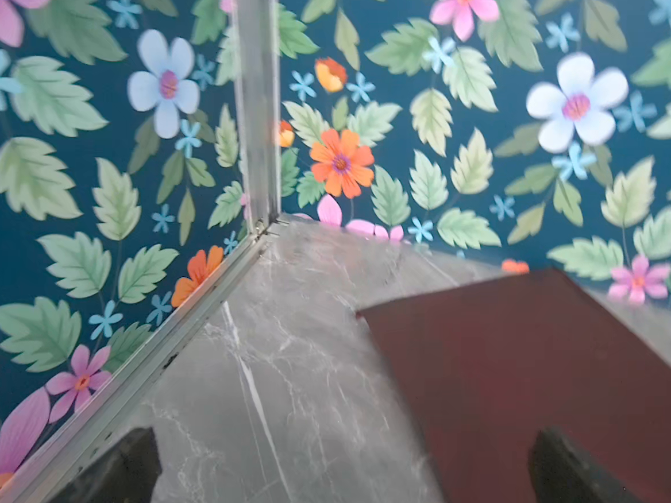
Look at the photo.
Operator: Left/right offset of the paper at (x=565, y=389) with respect to the end effector? Roughly is fine. Write numbers in words.
Robot: nineteen centimetres right
Operator: By how much should the gripper move forward to bring its tips level with the paper at (x=565, y=389)? Roughly is fine. Write numbers in words.
Robot: seventeen centimetres
